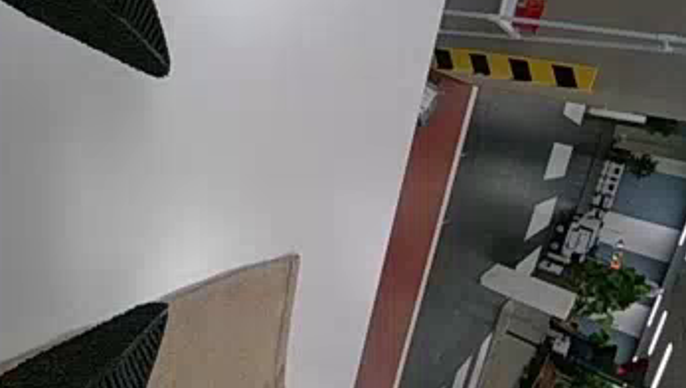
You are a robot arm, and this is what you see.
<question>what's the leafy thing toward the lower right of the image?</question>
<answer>a green plant</answer>
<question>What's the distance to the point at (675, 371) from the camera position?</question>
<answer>around 7.61 m</answer>
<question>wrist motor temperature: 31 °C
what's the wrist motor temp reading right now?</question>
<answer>31 °C</answer>
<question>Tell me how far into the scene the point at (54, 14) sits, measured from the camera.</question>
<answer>around 0.14 m</answer>
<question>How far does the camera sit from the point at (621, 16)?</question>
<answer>around 1.69 m</answer>
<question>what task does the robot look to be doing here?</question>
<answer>handling a cloth on a table</answer>
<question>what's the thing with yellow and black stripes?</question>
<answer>It's a hazard-marked barrier or strip.</answer>
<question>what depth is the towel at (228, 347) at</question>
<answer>around 0.38 m</answer>
